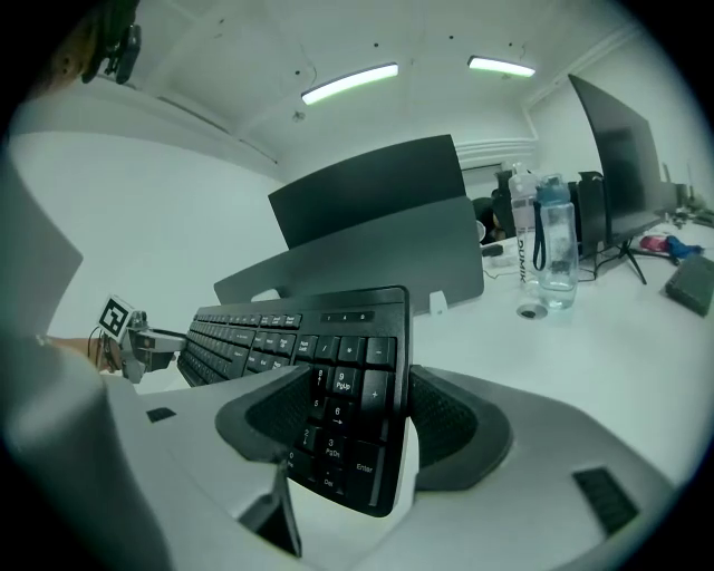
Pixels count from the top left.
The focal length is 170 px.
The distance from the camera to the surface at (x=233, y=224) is 154.6 cm.
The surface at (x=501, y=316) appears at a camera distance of 29.9 cm.
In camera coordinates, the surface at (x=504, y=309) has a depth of 31.2 cm.
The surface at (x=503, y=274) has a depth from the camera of 45.1 cm.
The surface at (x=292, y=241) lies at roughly 55.4 cm from the camera.
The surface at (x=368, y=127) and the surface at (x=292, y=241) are 326.5 cm apart.
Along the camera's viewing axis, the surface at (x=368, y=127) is 238.2 cm out.
